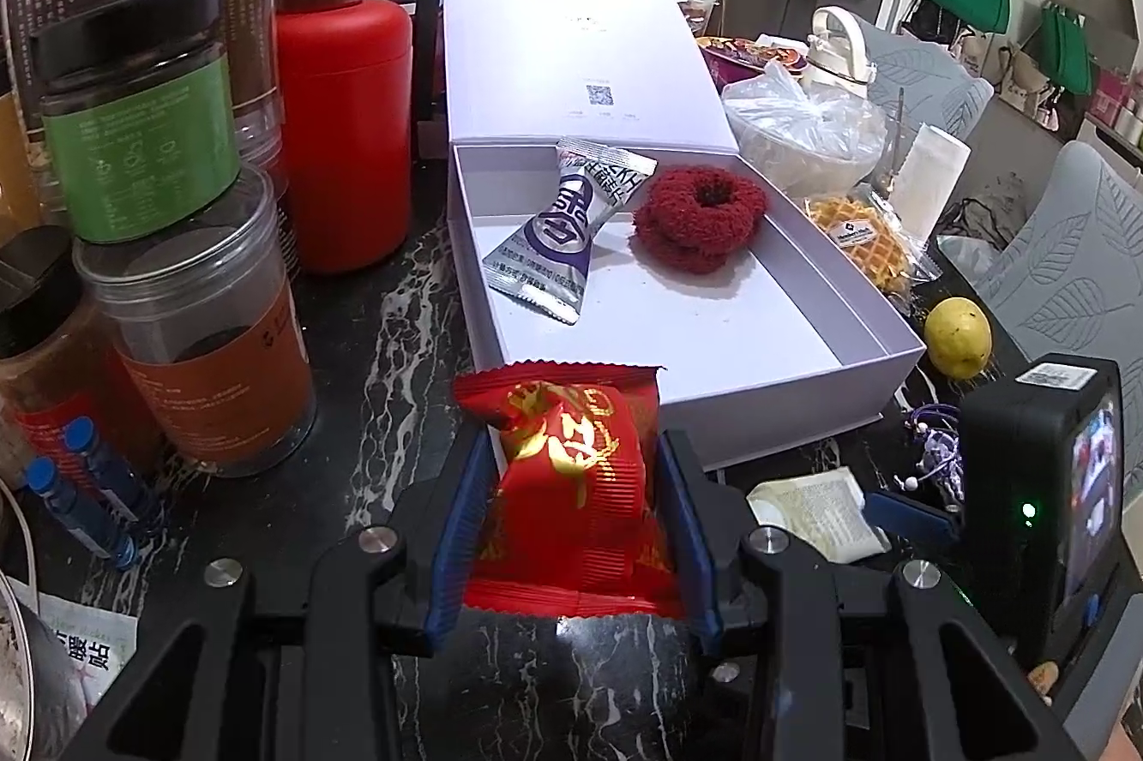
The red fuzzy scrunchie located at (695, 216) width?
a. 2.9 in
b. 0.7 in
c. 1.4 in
a.
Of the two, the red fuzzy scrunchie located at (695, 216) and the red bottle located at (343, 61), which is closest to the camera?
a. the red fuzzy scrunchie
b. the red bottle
b.
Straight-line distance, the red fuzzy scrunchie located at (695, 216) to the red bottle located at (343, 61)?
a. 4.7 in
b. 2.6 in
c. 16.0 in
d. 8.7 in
d.
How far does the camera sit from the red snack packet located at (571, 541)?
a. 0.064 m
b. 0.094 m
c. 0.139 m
b.
